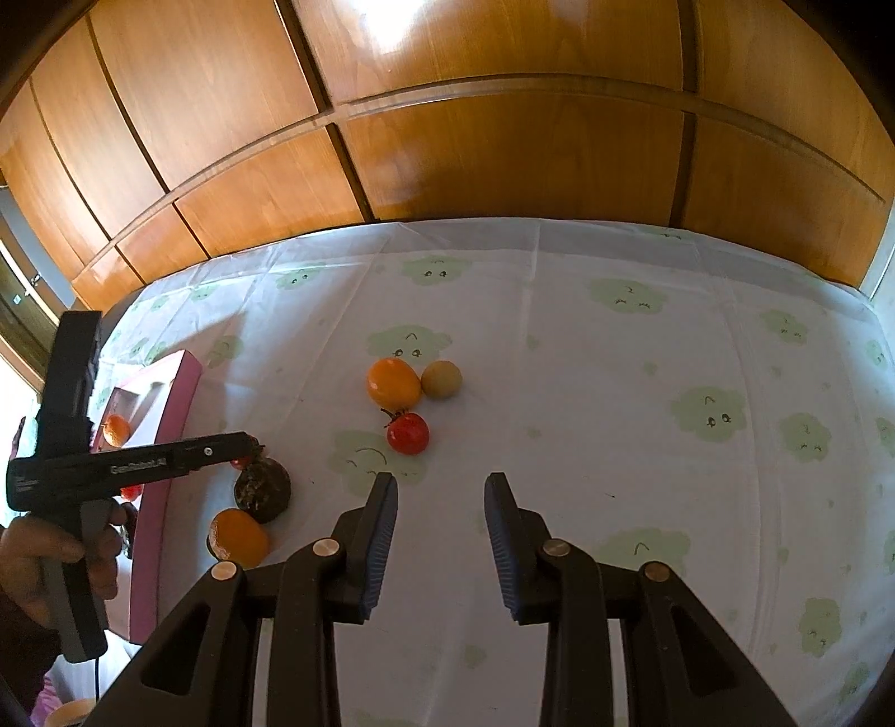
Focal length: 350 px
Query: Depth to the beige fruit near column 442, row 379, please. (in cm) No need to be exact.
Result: approximately 22 cm
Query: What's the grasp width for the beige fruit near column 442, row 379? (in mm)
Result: approximately 27 mm
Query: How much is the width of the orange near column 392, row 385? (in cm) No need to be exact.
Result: approximately 4 cm
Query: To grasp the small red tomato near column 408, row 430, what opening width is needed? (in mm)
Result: approximately 26 mm
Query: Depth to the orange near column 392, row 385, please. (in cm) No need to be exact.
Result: approximately 22 cm
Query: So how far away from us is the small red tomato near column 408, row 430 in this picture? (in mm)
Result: approximately 205 mm
